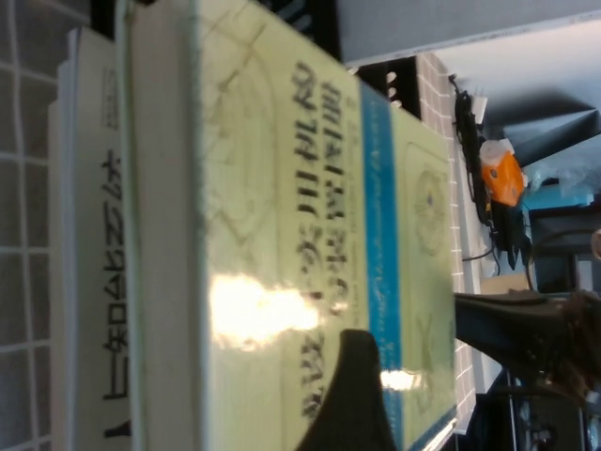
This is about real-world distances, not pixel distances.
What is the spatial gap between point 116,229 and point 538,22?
0.878 feet

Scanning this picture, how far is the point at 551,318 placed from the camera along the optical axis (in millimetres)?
369

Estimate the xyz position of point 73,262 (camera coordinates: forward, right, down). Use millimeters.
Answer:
(208, -81, 11)

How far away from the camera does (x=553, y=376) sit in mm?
357

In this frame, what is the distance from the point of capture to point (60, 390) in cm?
23.8

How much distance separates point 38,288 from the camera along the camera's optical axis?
0.827ft

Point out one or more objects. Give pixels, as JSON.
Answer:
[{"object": "white book", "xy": [89, 236]}]

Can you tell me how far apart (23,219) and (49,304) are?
0.130ft

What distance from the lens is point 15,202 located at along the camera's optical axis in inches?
9.89

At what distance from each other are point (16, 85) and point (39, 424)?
5.89 inches

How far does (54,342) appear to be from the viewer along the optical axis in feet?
0.80

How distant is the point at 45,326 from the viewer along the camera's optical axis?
0.829 ft

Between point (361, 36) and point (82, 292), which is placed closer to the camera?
point (82, 292)

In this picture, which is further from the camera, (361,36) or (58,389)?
(361,36)

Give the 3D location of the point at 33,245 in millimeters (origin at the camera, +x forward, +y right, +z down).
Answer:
(254, -117, 6)

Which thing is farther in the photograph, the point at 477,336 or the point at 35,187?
the point at 477,336

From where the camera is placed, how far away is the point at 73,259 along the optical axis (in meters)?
0.21
